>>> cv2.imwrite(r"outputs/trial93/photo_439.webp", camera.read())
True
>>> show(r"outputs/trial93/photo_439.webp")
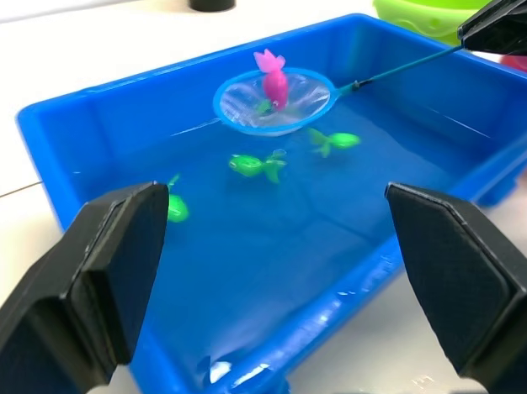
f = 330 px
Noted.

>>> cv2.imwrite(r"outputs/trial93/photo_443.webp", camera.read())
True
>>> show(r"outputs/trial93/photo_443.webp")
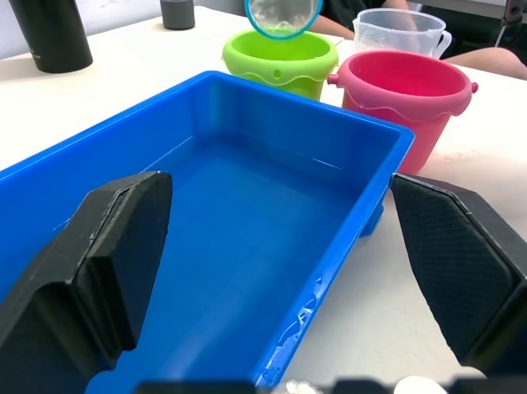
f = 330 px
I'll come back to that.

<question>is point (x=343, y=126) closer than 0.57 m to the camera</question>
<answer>yes</answer>
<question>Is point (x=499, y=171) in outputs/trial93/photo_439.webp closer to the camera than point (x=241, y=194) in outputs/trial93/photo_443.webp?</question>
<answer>yes</answer>
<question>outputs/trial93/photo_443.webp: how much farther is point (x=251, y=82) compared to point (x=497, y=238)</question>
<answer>0.230 m</answer>
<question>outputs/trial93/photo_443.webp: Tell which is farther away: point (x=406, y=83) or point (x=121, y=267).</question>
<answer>point (x=406, y=83)</answer>
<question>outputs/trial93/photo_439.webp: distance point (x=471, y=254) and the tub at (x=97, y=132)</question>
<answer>0.226 m</answer>
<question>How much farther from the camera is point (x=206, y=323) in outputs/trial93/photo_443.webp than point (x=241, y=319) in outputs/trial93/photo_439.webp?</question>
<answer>0.032 m</answer>
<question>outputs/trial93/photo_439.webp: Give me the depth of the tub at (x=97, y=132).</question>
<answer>0.222 m</answer>
